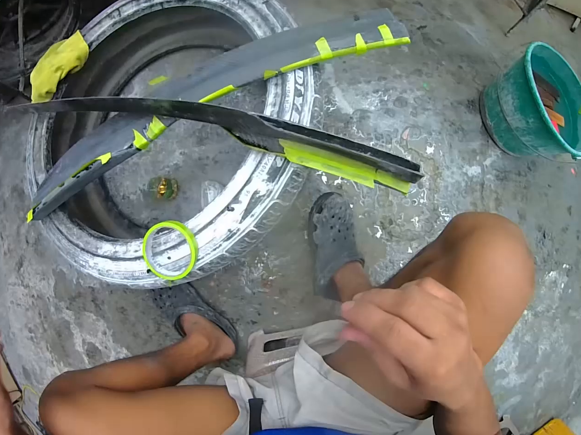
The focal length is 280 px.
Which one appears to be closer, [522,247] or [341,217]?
[522,247]

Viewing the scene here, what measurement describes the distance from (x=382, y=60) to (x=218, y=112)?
1.700 ft

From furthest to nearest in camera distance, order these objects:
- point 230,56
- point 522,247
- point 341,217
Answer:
1. point 341,217
2. point 230,56
3. point 522,247

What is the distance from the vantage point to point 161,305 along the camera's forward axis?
2.076ft

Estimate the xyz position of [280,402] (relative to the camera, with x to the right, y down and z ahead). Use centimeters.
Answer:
(-1.3, 27.5, 35.9)

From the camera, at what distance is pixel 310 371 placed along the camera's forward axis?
14.27 inches

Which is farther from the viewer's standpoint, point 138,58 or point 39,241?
point 39,241

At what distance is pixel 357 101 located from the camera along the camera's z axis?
2.093 feet

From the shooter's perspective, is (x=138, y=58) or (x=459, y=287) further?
(x=138, y=58)

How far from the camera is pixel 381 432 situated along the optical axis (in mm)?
308

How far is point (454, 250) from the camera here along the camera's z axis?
9.50 inches

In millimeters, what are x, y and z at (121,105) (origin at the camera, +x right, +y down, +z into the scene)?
(-248, -178, 347)

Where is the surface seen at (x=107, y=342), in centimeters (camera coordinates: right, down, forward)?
(-57.3, 37.3, 68.4)

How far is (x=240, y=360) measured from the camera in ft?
2.22

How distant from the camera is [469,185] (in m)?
0.63

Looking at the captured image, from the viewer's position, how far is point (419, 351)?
0.507 ft

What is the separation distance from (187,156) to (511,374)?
3.923ft

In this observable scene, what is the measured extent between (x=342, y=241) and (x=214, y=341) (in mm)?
354

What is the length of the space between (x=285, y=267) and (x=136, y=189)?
1.435 ft

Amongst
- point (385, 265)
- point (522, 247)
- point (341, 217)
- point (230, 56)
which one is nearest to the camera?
point (522, 247)

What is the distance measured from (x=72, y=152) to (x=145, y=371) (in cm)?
42.6

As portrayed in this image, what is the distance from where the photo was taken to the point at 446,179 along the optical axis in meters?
0.63

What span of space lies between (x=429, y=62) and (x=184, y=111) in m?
0.66
